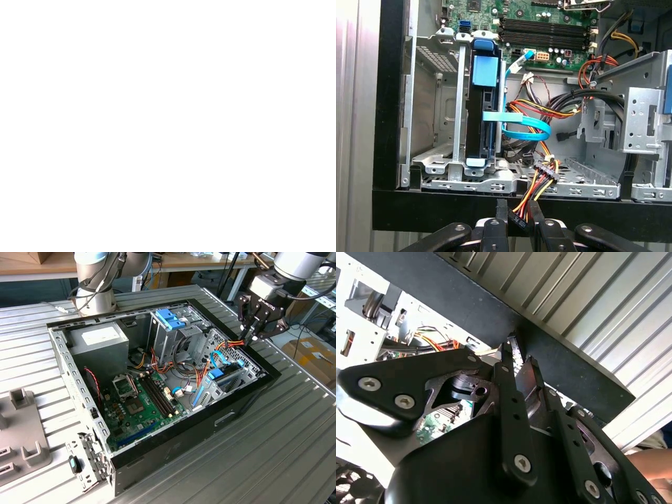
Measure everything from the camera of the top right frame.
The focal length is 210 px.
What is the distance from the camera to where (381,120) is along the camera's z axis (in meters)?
0.17

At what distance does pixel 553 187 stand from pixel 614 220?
6.1 cm

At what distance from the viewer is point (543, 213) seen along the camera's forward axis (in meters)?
0.18

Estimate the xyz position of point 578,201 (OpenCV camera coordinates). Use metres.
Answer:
(0.064, 0.063, 0.177)

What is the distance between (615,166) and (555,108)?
107mm

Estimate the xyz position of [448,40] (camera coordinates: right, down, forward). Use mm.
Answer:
(-50, -81, 188)

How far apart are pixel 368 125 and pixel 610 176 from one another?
1.214ft

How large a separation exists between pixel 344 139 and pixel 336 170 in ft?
0.17

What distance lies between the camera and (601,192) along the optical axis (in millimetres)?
183

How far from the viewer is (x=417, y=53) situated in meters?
0.23

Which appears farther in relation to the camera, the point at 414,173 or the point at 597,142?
the point at 597,142

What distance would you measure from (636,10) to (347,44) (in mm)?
452

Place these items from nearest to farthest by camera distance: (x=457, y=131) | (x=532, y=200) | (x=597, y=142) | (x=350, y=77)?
(x=532, y=200)
(x=457, y=131)
(x=597, y=142)
(x=350, y=77)

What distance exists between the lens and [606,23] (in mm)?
337

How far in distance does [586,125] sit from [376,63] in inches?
13.41

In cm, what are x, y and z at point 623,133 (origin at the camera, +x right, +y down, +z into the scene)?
(11.0, 0.4, 19.2)

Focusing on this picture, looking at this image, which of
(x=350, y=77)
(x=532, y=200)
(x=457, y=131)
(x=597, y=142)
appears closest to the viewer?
(x=532, y=200)

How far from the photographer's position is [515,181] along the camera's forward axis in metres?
0.18

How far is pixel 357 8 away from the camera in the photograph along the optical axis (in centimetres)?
32.6

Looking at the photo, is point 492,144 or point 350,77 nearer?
point 492,144

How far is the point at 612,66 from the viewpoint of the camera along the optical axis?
0.30 m

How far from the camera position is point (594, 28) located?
1.037ft

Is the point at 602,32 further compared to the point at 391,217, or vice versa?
the point at 602,32
